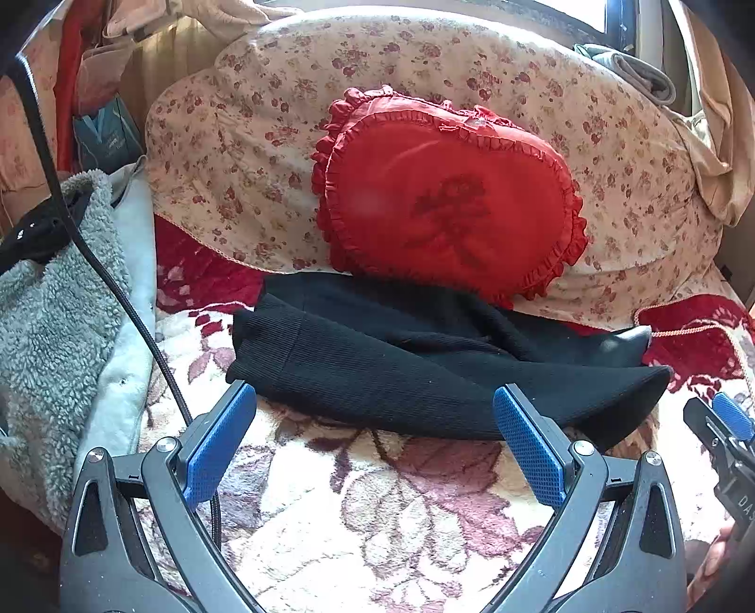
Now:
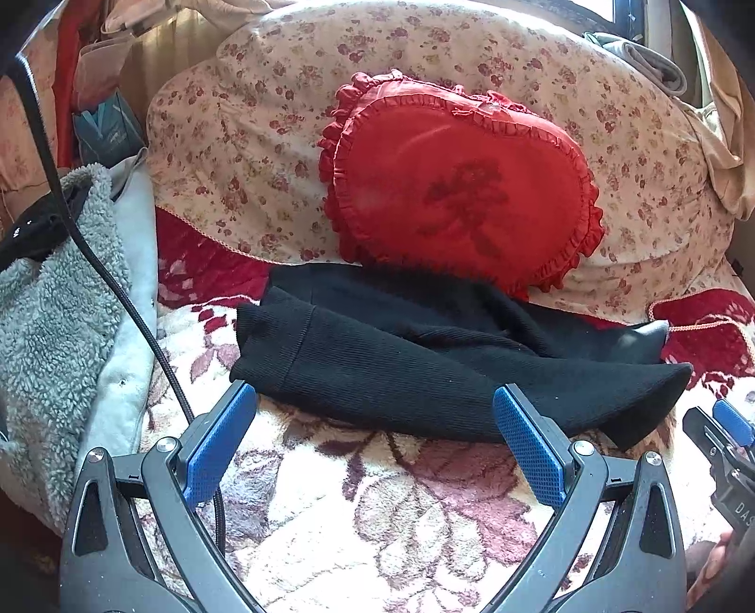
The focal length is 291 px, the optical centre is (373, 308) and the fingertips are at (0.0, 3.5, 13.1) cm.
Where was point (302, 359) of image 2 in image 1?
[294, 361]
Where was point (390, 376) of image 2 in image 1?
[379, 378]
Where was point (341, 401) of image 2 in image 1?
[333, 400]
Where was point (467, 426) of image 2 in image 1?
[455, 425]
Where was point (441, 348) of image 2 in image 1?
[424, 353]
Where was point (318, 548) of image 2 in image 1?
[307, 538]
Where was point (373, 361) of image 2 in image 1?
[362, 364]
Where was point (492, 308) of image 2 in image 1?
[475, 316]
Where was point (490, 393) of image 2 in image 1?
[481, 394]
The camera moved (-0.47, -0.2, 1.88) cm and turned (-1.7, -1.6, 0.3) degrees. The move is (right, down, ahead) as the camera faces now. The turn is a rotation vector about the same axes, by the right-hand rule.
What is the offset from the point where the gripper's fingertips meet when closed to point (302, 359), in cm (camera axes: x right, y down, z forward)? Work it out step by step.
Same point in image 1: (294, 361)
Lens distortion: small
Without the rotation = (294, 361) rotated by (1.7, 1.6, -0.3) degrees = (303, 352)
Disparity in y = 352 - 359 = -7 px, too small to triangulate
Depth ≈ 21.6 cm
Right of the camera ≈ -5.5 cm
Down from the camera ≈ 3.9 cm
Offset = (right, down, depth) - fingertips = (-5.5, 3.9, 21.6) - (0.0, 3.5, 13.1) = (-5.5, 0.4, 8.5) cm
Between the fingers? no
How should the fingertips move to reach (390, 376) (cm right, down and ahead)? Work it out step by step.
Same point in image 1: (379, 378)
Lens distortion: small
Without the rotation = (379, 378) rotated by (1.7, 1.6, -0.3) degrees = (387, 369)
Disparity in y = 369 - 376 = -7 px, too small to triangulate
Depth ≈ 20.8 cm
Right of the camera = (x - centre x) * depth / focal length = (390 - 373) * 20.8 / 291 = 1.2 cm
Down from the camera = (y - centre y) * depth / focal length = (376 - 308) * 20.8 / 291 = 4.9 cm
Offset = (right, down, depth) - fingertips = (1.2, 4.9, 20.8) - (0.0, 3.5, 13.1) = (1.2, 1.4, 7.7) cm
Between the fingers? no
